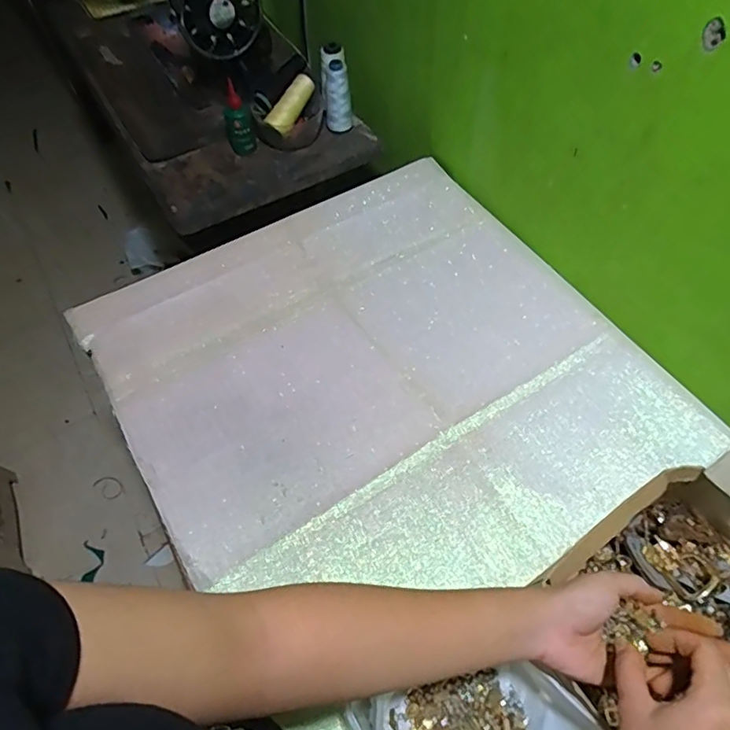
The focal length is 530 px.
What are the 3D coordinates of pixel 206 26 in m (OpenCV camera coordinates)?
(-0.266, -0.569, 0.887)

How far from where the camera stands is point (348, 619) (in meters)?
0.342

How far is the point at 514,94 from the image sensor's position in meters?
0.692

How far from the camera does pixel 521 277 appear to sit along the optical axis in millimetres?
758

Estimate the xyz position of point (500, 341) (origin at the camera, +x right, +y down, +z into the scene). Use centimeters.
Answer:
(17.8, -3.0, 69.3)

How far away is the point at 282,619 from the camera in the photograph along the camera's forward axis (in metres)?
0.327

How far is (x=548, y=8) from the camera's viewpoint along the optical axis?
59.2 centimetres

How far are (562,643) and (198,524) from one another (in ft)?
1.231

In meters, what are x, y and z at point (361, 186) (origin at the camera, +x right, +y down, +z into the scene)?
(-0.006, -0.294, 0.869)

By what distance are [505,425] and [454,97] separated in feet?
1.660

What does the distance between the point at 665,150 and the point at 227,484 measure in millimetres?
586

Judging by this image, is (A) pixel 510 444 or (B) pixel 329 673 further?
(A) pixel 510 444

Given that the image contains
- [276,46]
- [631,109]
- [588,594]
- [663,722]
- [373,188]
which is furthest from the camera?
[276,46]

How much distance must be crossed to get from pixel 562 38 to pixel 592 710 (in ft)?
2.147

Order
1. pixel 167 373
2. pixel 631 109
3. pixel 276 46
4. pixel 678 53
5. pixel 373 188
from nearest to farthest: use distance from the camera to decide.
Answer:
pixel 678 53 → pixel 631 109 → pixel 167 373 → pixel 373 188 → pixel 276 46

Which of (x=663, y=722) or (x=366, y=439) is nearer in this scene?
(x=663, y=722)

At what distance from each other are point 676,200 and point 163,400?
0.630 m

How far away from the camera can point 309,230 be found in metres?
0.808

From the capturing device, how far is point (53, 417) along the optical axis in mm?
1565

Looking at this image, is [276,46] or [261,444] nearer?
[261,444]

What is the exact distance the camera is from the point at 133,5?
1.308 metres

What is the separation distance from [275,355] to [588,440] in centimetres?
39.7

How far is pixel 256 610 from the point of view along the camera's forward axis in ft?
1.061
